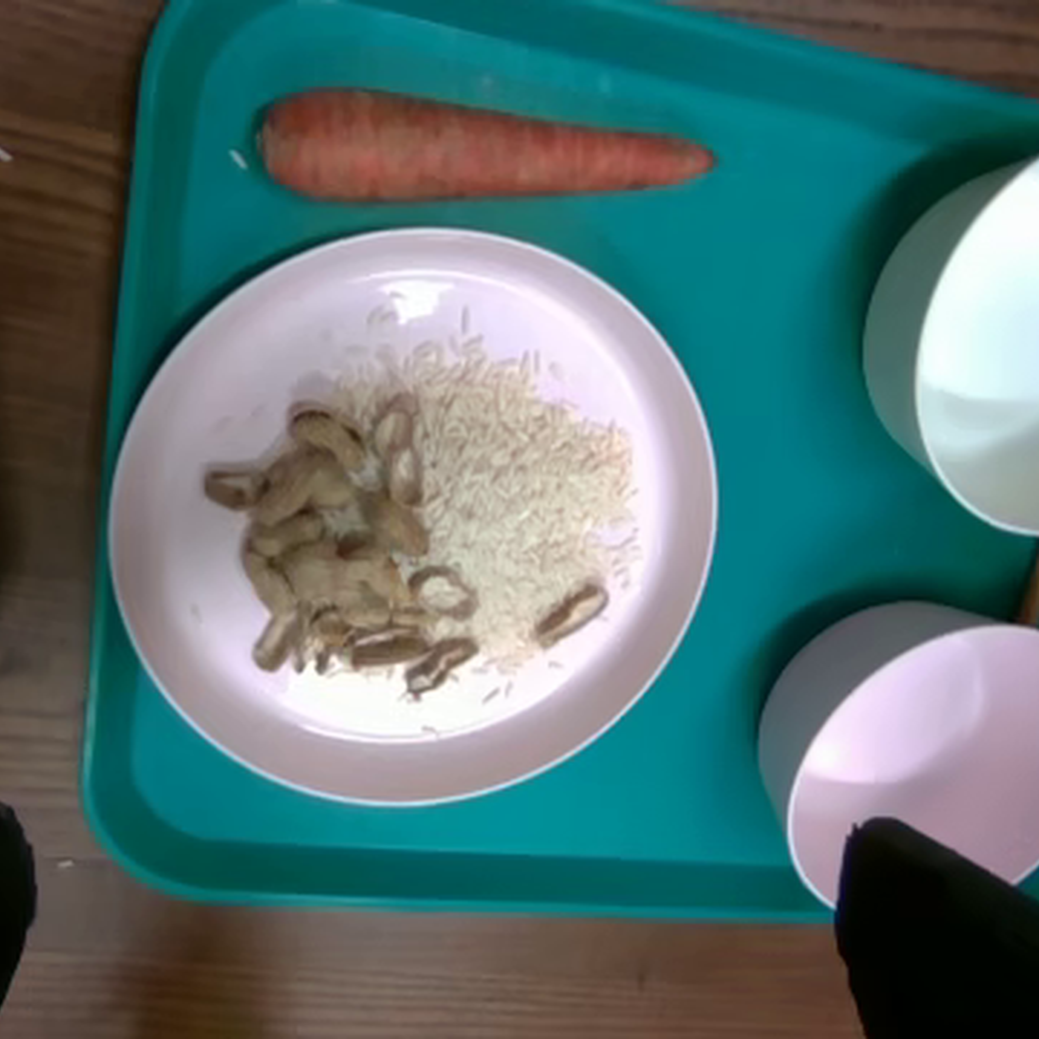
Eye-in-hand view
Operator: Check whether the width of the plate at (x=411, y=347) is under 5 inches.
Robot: No
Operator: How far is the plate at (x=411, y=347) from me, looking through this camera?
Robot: Approximately 11.0 inches
